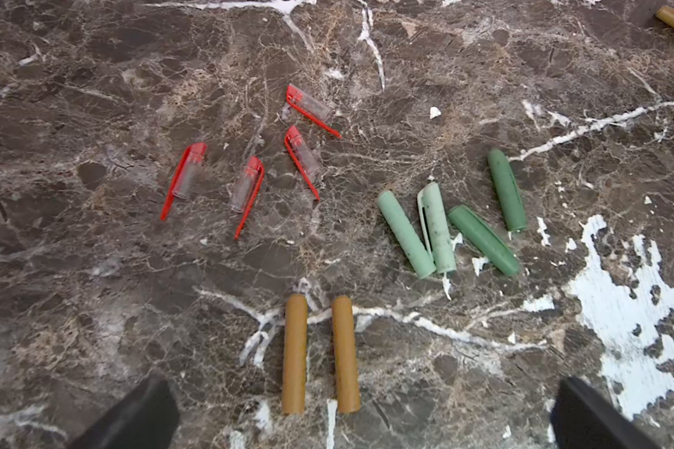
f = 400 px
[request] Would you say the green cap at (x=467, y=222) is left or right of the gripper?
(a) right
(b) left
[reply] (a)
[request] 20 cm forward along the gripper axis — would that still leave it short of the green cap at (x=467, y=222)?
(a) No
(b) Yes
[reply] (a)
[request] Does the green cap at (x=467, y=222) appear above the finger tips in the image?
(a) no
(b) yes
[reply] (b)
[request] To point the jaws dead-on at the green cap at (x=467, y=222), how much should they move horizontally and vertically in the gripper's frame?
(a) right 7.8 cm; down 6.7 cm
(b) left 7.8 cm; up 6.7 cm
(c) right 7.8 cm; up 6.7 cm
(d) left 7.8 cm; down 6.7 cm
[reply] (a)
